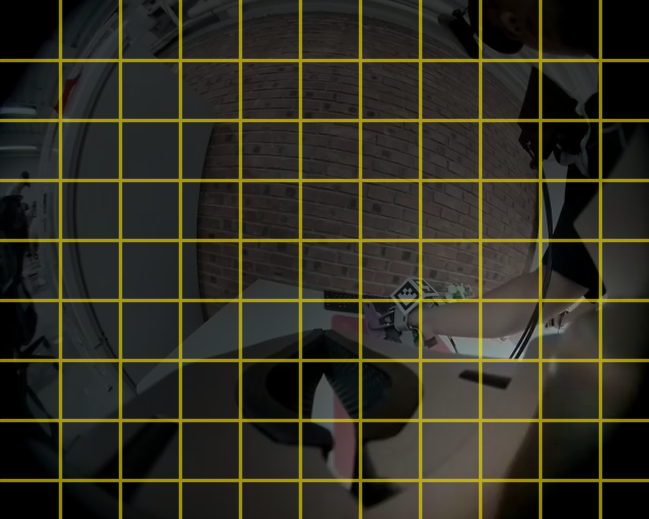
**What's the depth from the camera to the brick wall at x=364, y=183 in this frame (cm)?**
About 56.8 centimetres.

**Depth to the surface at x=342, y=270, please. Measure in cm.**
The depth is 66.0 centimetres.

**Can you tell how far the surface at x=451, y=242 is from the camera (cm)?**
The camera is 60.6 centimetres from the surface at x=451, y=242.

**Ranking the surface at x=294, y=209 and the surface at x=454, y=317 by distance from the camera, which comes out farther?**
My answer is the surface at x=294, y=209.

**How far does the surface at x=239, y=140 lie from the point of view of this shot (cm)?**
53.3 centimetres, roughly.

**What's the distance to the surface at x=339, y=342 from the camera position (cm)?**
The depth is 8.6 centimetres.

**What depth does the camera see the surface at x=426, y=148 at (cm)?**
Approximately 50.9 centimetres.

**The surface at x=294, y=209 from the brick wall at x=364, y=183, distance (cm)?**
It comes to 30.4 centimetres.

